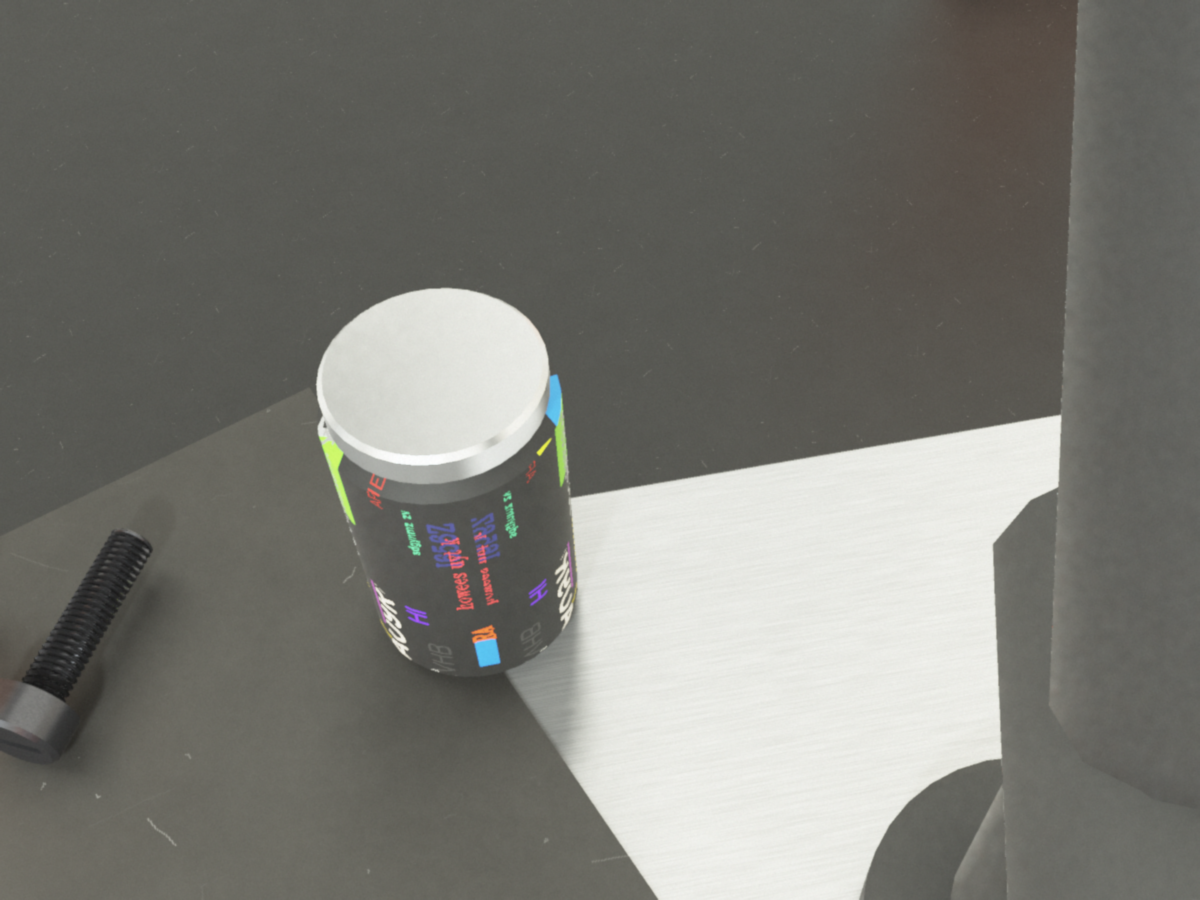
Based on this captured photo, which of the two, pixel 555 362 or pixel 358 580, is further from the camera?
pixel 555 362

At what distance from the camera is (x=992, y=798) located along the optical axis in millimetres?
481

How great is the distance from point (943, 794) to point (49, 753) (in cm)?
34.6

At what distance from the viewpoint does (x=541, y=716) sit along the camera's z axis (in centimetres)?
54.5

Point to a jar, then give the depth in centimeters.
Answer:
[453, 477], 44.4 centimeters

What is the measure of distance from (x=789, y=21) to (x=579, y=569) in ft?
6.604

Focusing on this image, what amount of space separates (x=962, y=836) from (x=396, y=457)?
0.799 ft

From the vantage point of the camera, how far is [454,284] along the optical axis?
200.9 centimetres

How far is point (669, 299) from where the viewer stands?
1.974 metres

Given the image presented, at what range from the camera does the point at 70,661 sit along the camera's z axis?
1.774 ft

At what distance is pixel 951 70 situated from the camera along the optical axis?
2.284 m

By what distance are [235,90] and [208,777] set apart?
2004 mm

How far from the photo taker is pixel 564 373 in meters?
1.892

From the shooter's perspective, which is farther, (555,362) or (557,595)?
(555,362)

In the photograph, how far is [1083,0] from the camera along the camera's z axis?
16.6 cm

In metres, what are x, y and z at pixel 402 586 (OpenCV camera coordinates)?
(-0.075, 0.052, 0.500)

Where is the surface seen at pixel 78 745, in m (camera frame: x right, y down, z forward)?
(-0.216, 0.122, 0.542)

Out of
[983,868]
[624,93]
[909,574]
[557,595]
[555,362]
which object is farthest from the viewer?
[624,93]
